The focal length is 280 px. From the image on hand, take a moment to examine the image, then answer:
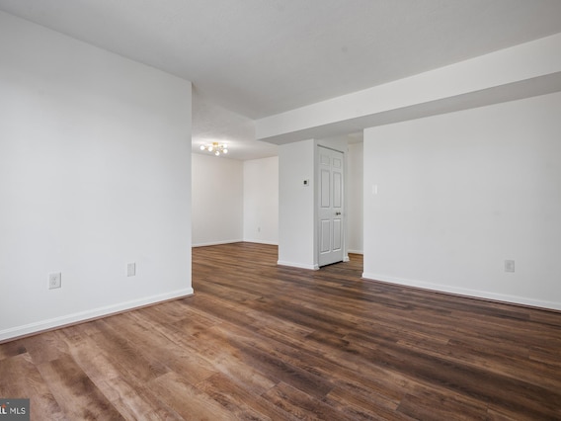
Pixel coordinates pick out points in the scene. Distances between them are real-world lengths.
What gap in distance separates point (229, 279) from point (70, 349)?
2.23 meters

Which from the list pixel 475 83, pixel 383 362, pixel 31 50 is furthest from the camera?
pixel 475 83

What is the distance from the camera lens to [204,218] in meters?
7.87

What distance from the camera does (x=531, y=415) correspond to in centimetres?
141

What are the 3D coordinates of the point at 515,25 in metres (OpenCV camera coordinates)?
(1.93, -1.53, 2.32)

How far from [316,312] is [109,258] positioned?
2140 millimetres

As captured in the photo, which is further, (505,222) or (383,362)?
(505,222)

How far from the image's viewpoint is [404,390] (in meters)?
1.59

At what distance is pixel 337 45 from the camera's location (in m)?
2.63

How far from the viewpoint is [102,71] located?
270 centimetres

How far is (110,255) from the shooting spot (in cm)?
274

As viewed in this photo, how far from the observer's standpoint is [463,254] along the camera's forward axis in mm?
3428

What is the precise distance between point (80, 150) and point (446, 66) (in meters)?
3.77

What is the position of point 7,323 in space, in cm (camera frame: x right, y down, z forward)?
(-216, 89, 217)

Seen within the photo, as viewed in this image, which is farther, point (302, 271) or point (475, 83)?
point (302, 271)

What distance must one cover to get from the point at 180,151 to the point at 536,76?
364 cm

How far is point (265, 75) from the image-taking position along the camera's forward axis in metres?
3.21

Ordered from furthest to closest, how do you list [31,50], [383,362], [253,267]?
1. [253,267]
2. [31,50]
3. [383,362]

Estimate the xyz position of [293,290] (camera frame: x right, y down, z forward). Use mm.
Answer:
(170, 1033, 3615)

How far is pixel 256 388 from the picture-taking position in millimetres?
1597

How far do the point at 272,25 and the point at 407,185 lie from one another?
268 cm

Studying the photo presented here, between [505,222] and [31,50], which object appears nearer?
[31,50]

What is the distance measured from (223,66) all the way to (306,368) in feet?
9.69
